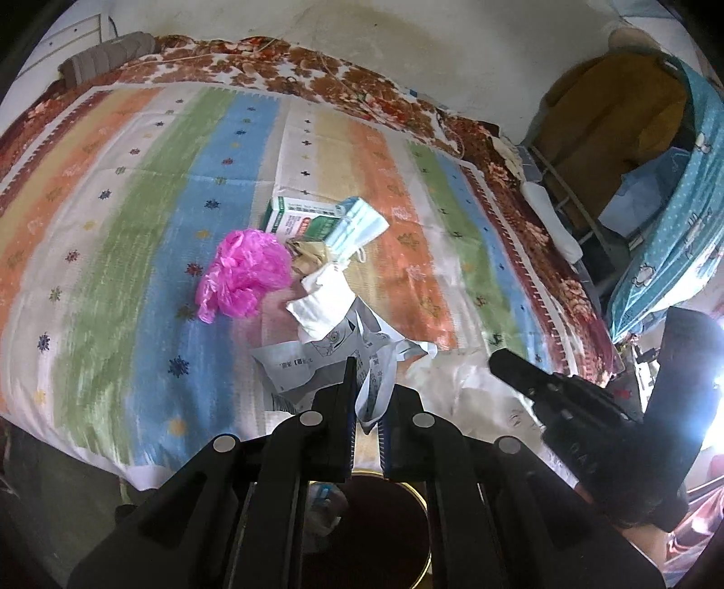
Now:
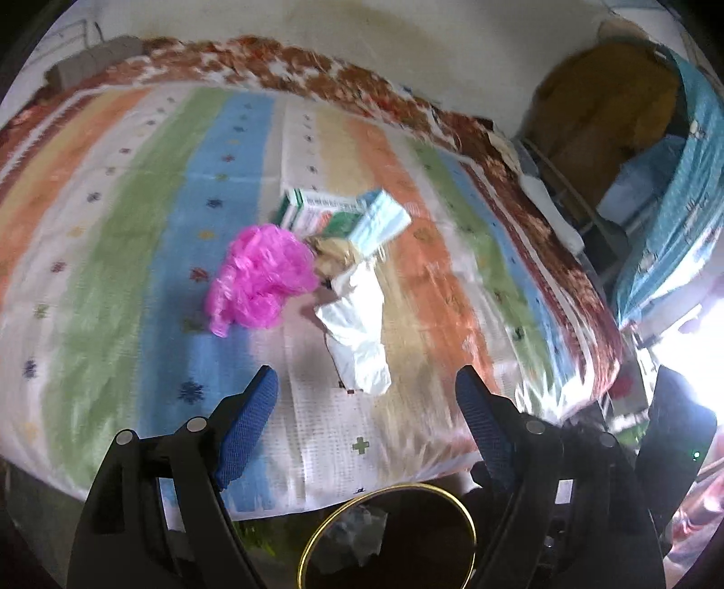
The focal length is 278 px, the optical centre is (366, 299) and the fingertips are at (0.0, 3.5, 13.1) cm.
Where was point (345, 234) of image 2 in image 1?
[324, 237]
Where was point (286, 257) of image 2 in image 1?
[265, 257]
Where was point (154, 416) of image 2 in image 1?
[148, 386]
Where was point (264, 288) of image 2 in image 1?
[244, 283]
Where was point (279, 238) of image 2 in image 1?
[260, 241]
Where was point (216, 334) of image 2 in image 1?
[203, 320]
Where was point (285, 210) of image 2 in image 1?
[270, 214]
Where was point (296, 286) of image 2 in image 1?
[271, 283]
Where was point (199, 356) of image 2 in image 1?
[188, 338]
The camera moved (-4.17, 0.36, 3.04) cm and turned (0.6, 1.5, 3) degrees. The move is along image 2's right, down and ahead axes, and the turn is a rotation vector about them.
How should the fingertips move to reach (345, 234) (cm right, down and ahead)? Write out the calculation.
In image 1: (324, 237)
Lens distortion: small
Corrected for the turn = (324, 237) rotated by (-0.6, -1.5, -3) degrees = (314, 242)
Parallax in x = 314 − 345 = -31 px
Pixels from centre = 314 − 366 = -52 px
Depth = (focal length × move right − pixels from centre × move ahead) ÷ parallax = (278 × (-4.17) − (-52) × 3.04) ÷ (-31) = (-1159.26 − (-158.08)) ÷ (-31) = -1001.18 ÷ (-31) = 32.3 cm
Right of the camera ≈ -2.4 cm
Down from the camera ≈ -7.7 cm
Offset = (right, down, depth) − fingertips = (-2.4, -7.7, 32.3) − (0.0, 3.5, 13.1) = (-2.4, -11.2, 19.2) cm
Would the fingertips close on that exact spot? no
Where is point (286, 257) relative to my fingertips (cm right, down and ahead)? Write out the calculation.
In image 1: (265, 257)
Lens distortion: too large to triangulate
Depth ≈ 23.8 cm
Right of the camera ≈ -7.1 cm
Down from the camera ≈ -3.7 cm
Offset = (right, down, depth) − fingertips = (-7.1, -3.7, 23.8) − (0.0, 3.5, 13.1) = (-7.1, -7.2, 10.7) cm
Would the fingertips close on that exact spot? no
